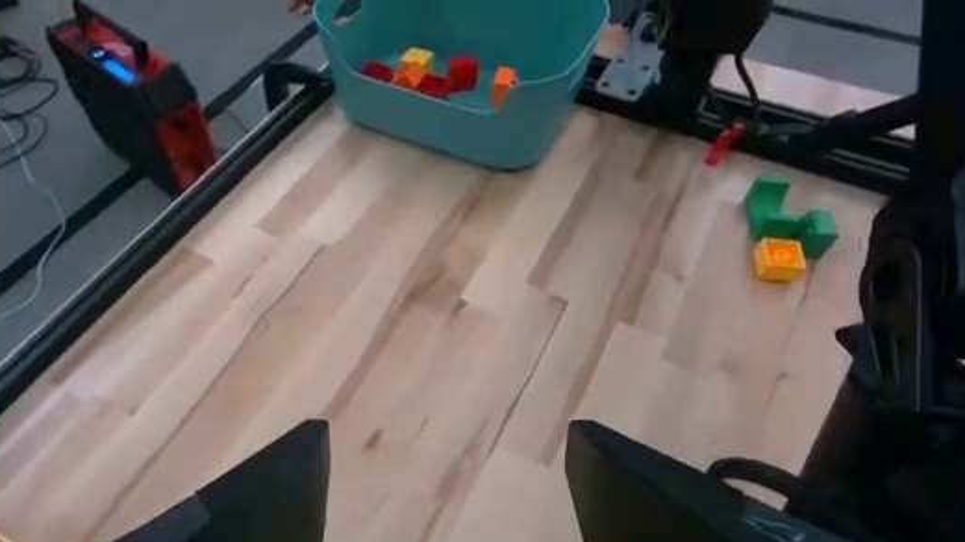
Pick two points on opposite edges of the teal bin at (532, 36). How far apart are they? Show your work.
True size ≈ 24.9 cm
Edge pixels: (336, 85), (578, 85)
Apparent size = 578 − 336 = 242 px
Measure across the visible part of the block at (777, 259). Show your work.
True size ≈ 4.2 cm
Edge pixels: (754, 259), (804, 259)
Apparent size = 804 − 754 = 50 px
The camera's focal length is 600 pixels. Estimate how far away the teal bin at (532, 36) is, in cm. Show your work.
Depth = focal length × true size / apparent size = 600 × 24.9 / 242 = 61.7 cm
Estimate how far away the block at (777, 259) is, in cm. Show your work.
Depth = focal length × true size / apparent size = 600 × 4.2 / 50 = 50.4 cm
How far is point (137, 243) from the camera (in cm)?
57.0
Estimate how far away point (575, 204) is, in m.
0.605
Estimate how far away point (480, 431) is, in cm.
46.6
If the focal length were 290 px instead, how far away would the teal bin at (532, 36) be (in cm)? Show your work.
Depth = focal length × true size / apparent size = 290 × 24.9 / 242 = 29.8 cm
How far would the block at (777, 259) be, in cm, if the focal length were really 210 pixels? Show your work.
Depth = focal length × true size / apparent size = 210 × 4.2 / 50 = 17.6 cm
